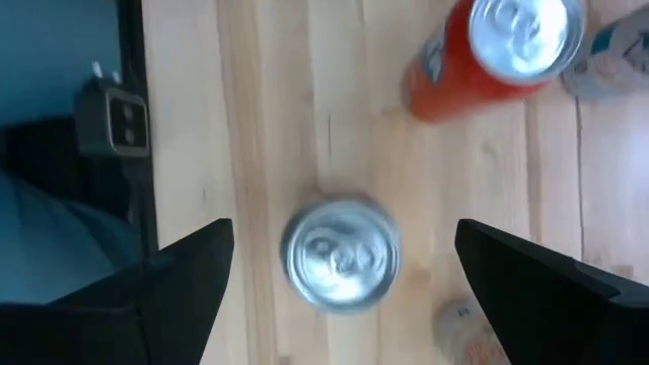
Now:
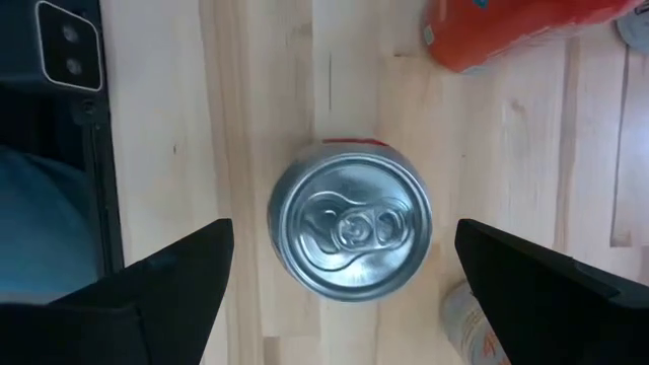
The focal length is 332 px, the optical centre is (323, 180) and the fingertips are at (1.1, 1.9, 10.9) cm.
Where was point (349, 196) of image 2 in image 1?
[339, 234]
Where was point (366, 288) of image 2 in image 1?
[354, 302]
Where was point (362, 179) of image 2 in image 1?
[348, 221]
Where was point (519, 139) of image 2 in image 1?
[491, 178]
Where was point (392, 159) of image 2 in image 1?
[370, 207]
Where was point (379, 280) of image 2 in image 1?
[364, 296]
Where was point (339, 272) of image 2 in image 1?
[333, 290]
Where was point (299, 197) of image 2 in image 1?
[304, 235]
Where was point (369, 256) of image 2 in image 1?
[355, 278]
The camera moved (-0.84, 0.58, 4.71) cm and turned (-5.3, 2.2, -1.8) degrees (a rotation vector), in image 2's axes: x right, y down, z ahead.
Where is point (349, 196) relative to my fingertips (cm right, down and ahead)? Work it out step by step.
Same point in image 1: (339, 234)
Lens distortion: small
With the camera's turn undone = (339, 234) rotated by (5.3, -2.2, 1.8) degrees = (325, 203)
Disparity in x = 325 - 349 = -24 px
Pixels from centre = 325 - 323 = 2 px
Depth = (focal length * move right - pixels from centre * move ahead) / disparity = (332 * (-0.84) - 2 * 4.71) / (-24) = (-278.88 - 9.42) / (-24) = -288.3 / (-24) = 12.0 cm
Right of the camera = (x - centre x) * depth / focal length = (349 - 323) * 12.0 / 332 = 0.9 cm
Down from the camera = (y - centre y) * depth / focal length = (196 - 180) * 12.0 / 332 = 0.6 cm
Offset = (right, down, depth) - fingertips = (0.9, 0.6, 12.0) - (1.1, 1.9, 10.9) = (-0.2, -1.3, 1.1) cm
Would the fingertips close on that exact spot? maybe
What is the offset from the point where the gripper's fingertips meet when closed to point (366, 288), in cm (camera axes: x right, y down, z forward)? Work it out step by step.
Same point in image 1: (354, 302)
Lens distortion: small
With the camera's turn undone = (354, 302) rotated by (5.3, -2.2, 1.8) degrees = (337, 269)
Disparity in x = 337 - 366 = -29 px
Pixels from centre = 337 - 323 = 14 px
Depth = (focal length * move right - pixels from centre * move ahead) / disparity = (332 * (-0.84) - 14 * 4.71) / (-29) = (-278.88 - 65.94) / (-29) = -344.82 / (-29) = 11.9 cm
Right of the camera = (x - centre x) * depth / focal length = (366 - 323) * 11.9 / 332 = 1.5 cm
Down from the camera = (y - centre y) * depth / focal length = (288 - 180) * 11.9 / 332 = 3.9 cm
Offset = (right, down, depth) - fingertips = (1.5, 3.9, 11.9) - (1.1, 1.9, 10.9) = (0.4, 2.0, 1.0) cm
Would the fingertips close on that exact spot? no
